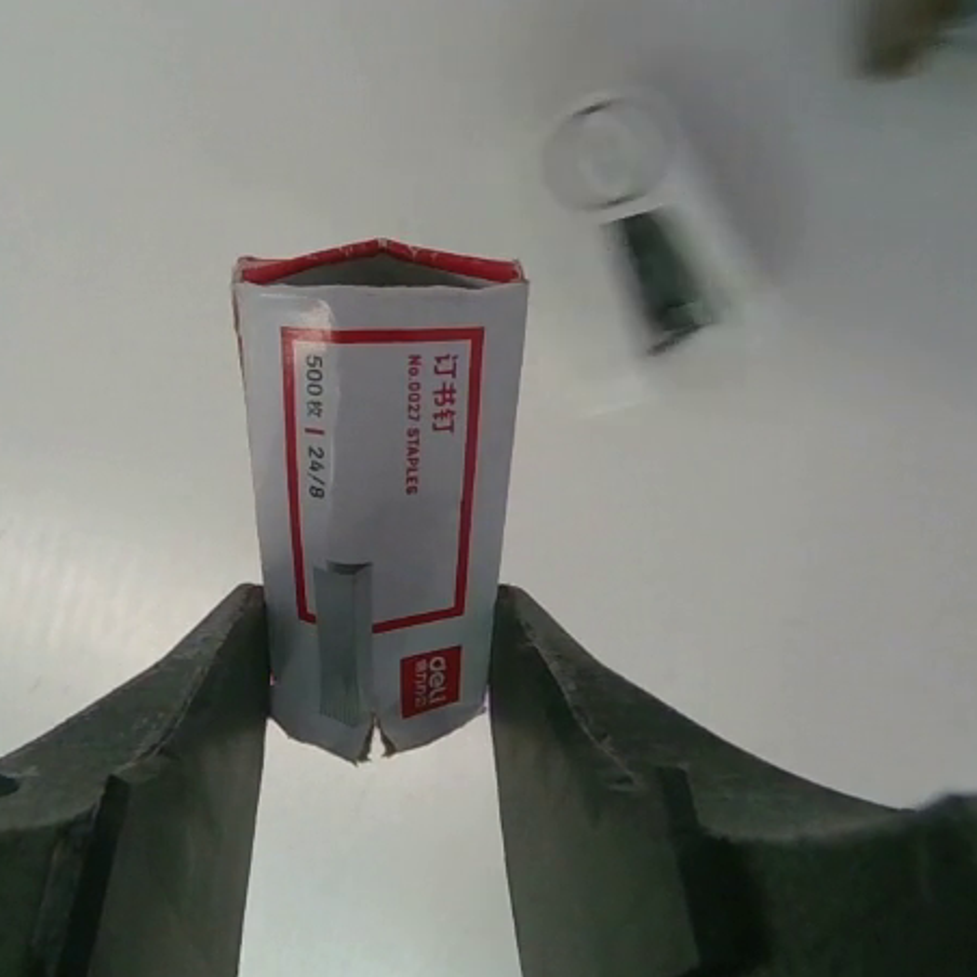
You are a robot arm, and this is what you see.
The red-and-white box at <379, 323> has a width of 3cm.
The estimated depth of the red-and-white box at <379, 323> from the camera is 11cm.
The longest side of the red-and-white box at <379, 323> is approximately 7cm.
